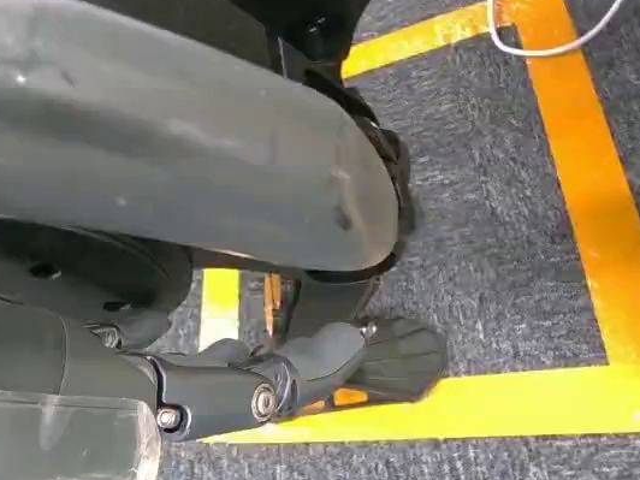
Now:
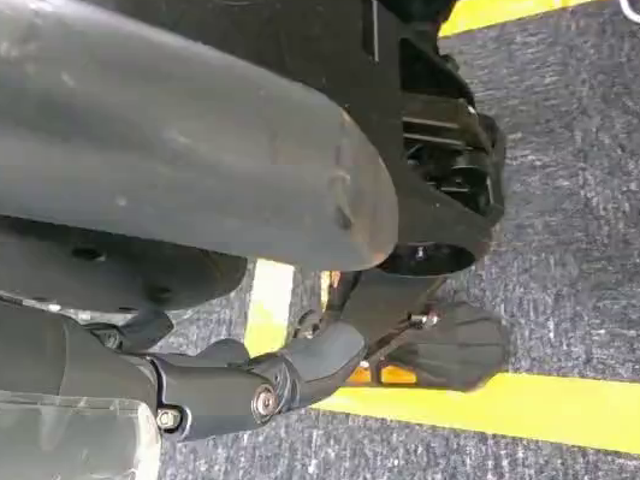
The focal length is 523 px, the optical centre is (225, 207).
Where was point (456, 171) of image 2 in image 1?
hidden
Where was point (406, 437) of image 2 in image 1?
[365, 456]
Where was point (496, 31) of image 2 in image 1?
[393, 69]
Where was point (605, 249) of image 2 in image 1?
[514, 251]
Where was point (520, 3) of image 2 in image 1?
[411, 43]
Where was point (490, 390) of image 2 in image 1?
[436, 396]
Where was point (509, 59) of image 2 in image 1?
[408, 92]
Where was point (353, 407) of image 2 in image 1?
[311, 435]
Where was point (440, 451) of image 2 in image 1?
[399, 464]
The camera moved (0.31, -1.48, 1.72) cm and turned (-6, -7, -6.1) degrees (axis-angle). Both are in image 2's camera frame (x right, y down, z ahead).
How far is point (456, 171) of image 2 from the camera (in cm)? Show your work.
Match in image 1: hidden, so can't triangulate
Depth: about 23.3 cm
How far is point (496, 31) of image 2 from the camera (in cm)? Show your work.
Match in image 1: (393, 69)
Lens distortion: small
Without the rotation = (393, 69) rotated by (6, 7, 6.1) degrees = (492, 24)
Shift in y = 24 - 31 = -7 px, too small to triangulate
Depth: about 70.9 cm
